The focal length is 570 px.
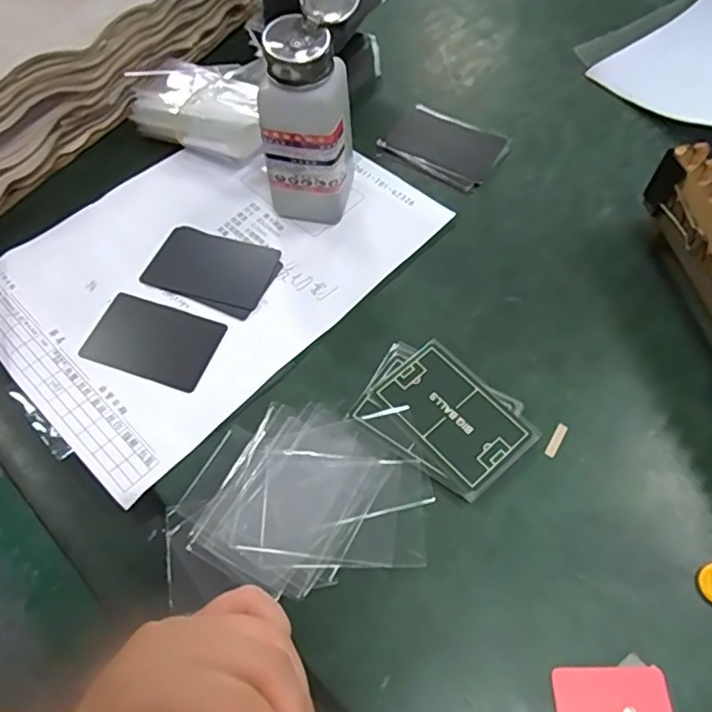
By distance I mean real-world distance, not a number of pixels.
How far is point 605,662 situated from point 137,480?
0.267m

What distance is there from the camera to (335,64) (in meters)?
0.347

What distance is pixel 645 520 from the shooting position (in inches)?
12.32

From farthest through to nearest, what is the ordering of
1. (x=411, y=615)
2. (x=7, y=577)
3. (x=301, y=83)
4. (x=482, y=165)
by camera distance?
(x=7, y=577) → (x=482, y=165) → (x=301, y=83) → (x=411, y=615)

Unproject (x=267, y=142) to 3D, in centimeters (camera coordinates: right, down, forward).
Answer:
(-5.7, -13.8, 36.9)

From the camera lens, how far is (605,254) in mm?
402

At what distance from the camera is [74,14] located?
464mm

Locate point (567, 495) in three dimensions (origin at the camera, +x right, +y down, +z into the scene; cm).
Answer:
(11.9, 7.8, 32.1)

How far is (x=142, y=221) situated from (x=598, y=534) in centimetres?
36.9

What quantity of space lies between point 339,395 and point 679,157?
25.8cm

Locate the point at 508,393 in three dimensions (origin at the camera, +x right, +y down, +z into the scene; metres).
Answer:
(0.093, 0.023, 0.350)

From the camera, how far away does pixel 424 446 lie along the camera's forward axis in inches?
13.04

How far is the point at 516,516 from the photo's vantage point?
0.316 m

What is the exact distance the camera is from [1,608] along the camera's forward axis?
3.312 feet

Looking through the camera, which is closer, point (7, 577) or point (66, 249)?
point (66, 249)

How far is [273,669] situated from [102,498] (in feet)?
0.583

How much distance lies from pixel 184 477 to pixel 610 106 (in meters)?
0.446

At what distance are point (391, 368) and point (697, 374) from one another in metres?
0.188

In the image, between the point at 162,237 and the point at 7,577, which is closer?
the point at 162,237

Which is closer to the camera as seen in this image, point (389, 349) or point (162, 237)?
point (389, 349)

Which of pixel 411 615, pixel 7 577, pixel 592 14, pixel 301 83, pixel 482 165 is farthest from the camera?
pixel 7 577

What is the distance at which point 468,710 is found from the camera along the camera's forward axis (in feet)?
0.902

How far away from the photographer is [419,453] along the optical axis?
0.331 m
